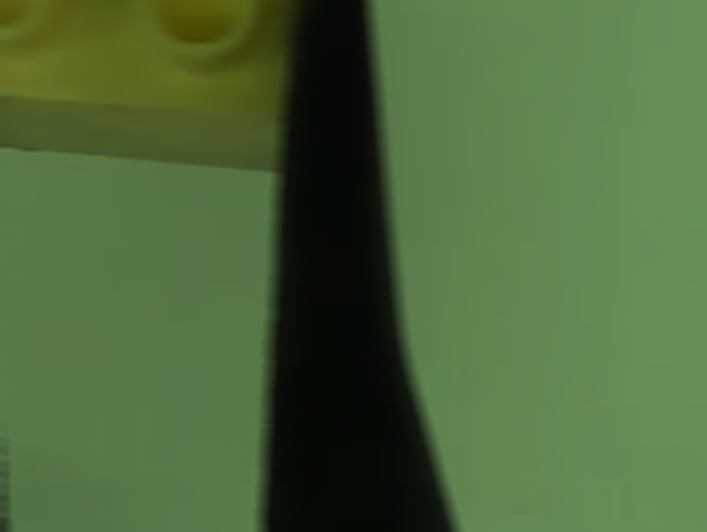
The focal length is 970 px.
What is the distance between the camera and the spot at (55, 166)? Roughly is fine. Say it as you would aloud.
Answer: thirty-three centimetres
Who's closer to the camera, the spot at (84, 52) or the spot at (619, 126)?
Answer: the spot at (84, 52)
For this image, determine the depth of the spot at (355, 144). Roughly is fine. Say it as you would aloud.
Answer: seven centimetres
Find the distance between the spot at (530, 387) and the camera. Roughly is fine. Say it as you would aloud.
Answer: thirty-eight centimetres
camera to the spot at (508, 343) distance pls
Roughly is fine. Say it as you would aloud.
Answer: thirty-seven centimetres
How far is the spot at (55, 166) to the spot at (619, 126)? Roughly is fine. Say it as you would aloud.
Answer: nineteen centimetres
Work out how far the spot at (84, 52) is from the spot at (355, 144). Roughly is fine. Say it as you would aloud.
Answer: two centimetres
